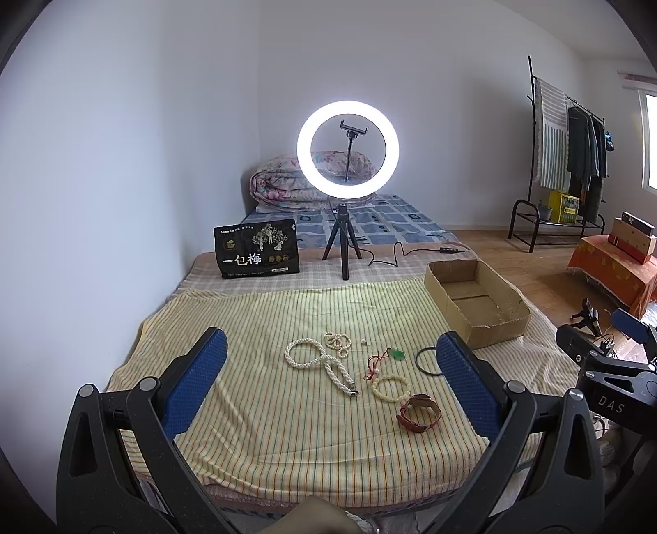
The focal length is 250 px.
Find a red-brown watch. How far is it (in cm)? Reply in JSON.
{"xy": [419, 413], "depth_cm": 29.7}
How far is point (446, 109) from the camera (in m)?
1.560
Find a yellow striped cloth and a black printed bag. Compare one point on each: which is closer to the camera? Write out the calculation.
Yellow striped cloth: pixel (263, 329), depth ≈ 47.8 cm
Black printed bag: pixel (257, 254), depth ≈ 66.6 cm
Comparison: 47.8 < 66.6
Closer to the camera: yellow striped cloth
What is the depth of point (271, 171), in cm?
125.7
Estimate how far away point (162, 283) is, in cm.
55.5
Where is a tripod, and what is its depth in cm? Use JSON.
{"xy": [343, 233], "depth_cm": 67.2}
